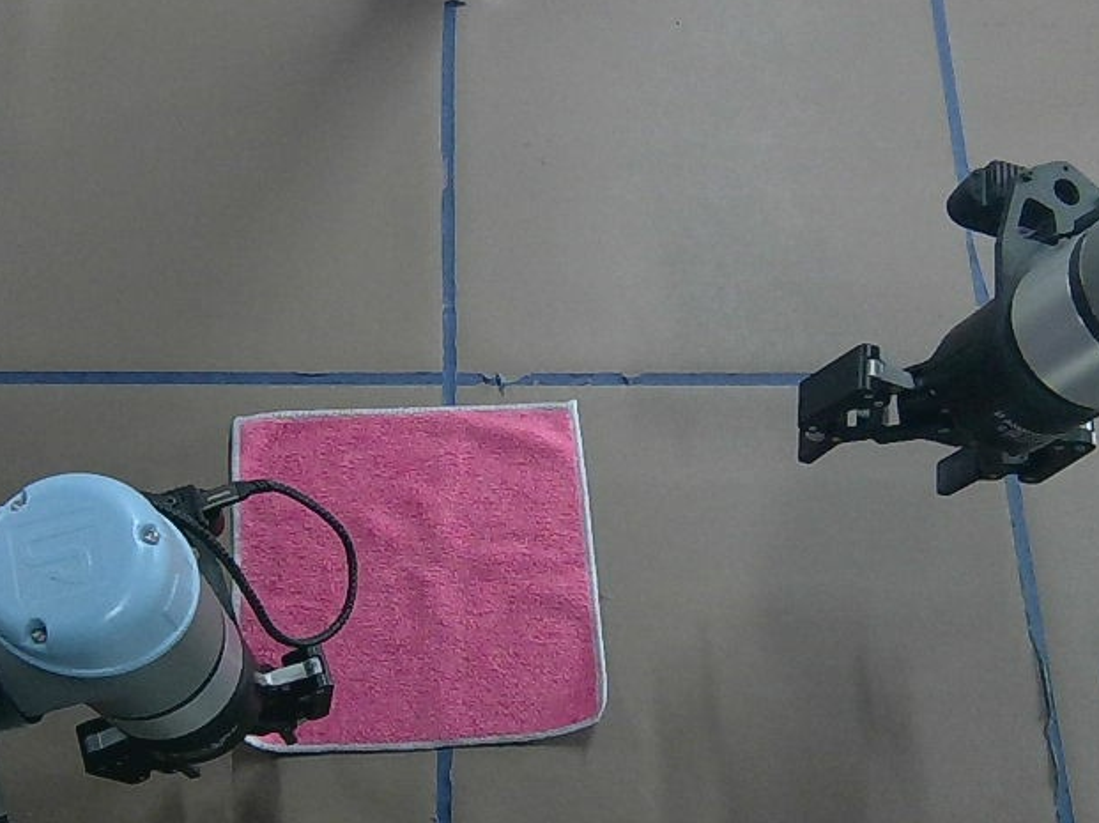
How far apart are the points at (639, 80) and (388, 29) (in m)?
0.210
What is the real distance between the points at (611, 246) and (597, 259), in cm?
1.6
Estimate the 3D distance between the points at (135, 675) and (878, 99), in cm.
77.8
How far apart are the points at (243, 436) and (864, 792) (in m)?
0.481
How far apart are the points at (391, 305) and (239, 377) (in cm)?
12.5
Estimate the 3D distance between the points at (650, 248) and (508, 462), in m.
0.209
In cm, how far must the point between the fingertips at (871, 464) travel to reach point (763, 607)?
14.4
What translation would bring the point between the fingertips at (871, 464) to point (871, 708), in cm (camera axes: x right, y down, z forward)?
2.6, 15.7, 8.1
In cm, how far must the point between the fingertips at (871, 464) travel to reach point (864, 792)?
21.6
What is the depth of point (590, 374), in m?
0.899
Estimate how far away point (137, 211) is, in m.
0.942
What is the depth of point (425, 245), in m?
0.937
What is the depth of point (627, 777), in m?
0.798
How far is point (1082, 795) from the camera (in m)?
0.794
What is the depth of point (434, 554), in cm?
84.7
